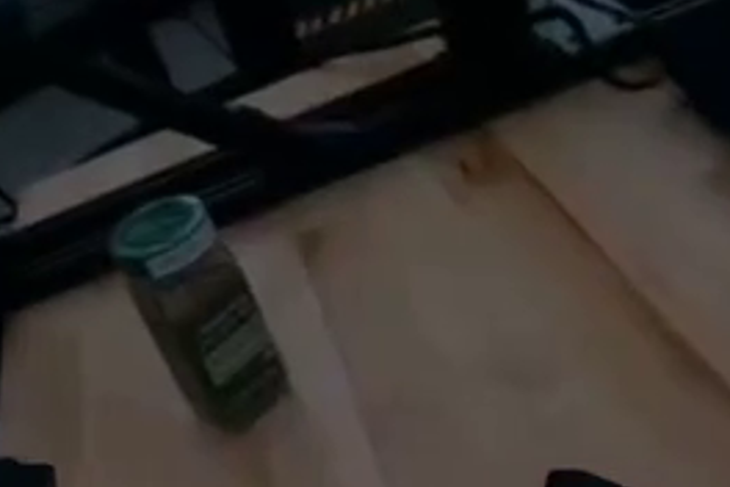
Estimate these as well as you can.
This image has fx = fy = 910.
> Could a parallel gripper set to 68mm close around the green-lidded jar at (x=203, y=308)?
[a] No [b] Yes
b
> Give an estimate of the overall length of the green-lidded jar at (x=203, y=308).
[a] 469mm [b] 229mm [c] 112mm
c
